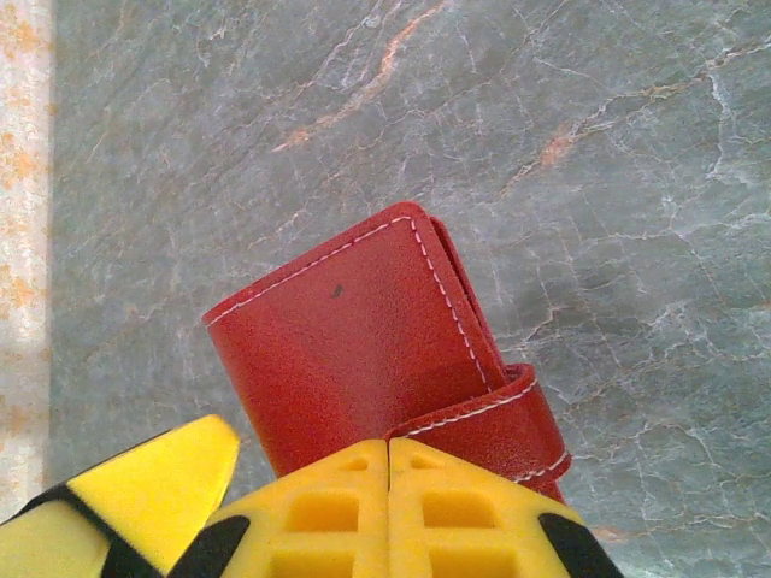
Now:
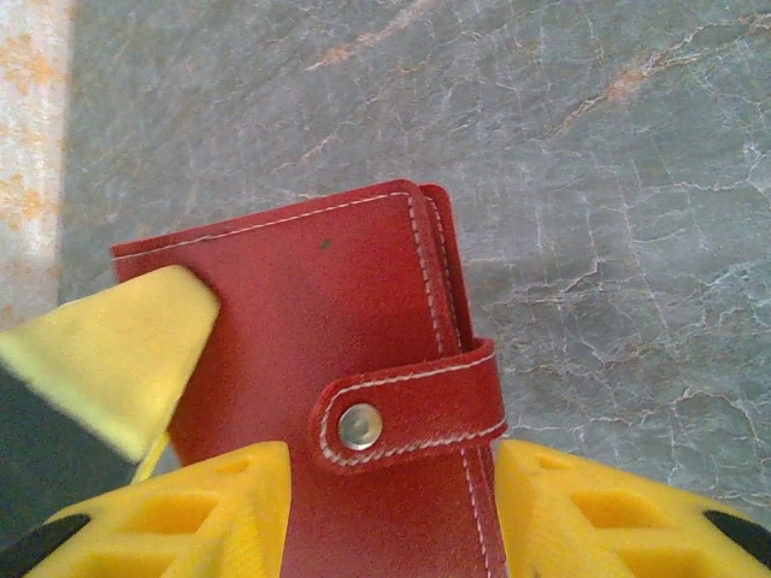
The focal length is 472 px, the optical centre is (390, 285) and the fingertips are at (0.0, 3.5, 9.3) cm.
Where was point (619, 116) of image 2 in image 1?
[554, 178]
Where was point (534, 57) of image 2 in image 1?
[474, 130]
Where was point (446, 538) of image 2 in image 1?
out of view
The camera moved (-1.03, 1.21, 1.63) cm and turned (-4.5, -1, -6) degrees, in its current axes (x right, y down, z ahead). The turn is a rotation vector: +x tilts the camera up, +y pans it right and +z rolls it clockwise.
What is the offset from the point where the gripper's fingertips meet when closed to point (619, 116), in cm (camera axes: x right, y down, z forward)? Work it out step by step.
Same point in image 1: (554, 178)
Lens distortion: small
Corrected for the turn = (554, 178) rotated by (4.5, 1, 6) degrees = (579, 156)
Parallax in x = 579 - 619 = -40 px
Pixels from centre = 579 - 390 = 189 px
Depth = (focal length × move right - pixels from centre × move ahead) / parallax = (472 × (-1.03) - 189 × 1.63) / (-40) = (-486.16 - 308.07) / (-40) = -794.23 / (-40) = 19.9 cm
Right of the camera ≈ 9.8 cm
Down from the camera ≈ -7.2 cm
From the fingertips = (right, down, depth) - fingertips = (9.8, -7.2, 19.9) - (0.0, 3.5, 9.3) = (9.8, -10.7, 10.6) cm
If I closed now, would that point be between the fingertips? no
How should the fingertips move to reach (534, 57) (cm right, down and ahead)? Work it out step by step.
Same point in image 1: (474, 130)
Lens distortion: small
Corrected for the turn = (474, 130) rotated by (4.5, 1, 6) degrees = (503, 98)
Parallax in y = 98 - 57 = 41 px
Pixels from centre = 98 - 285 = -187 px
Depth = (focal length × move down - pixels from centre × move ahead) / parallax = (472 × 1.21 - (-187) × 1.63) / 41 = (571.12 - (-304.81)) / 41 = 875.93 / 41 = 21.4 cm
Right of the camera = (x - centre x) × depth / focal length = (534 - 390) × 21.4 / 472 = 6.5 cm
Down from the camera = (y - centre y) × depth / focal length = (57 - 285) × 21.4 / 472 = -10.3 cm
From the fingertips = (right, down, depth) - fingertips = (6.5, -10.3, 21.4) - (0.0, 3.5, 9.3) = (6.5, -13.8, 12.1) cm
If I closed now, would that point be between the fingertips? no
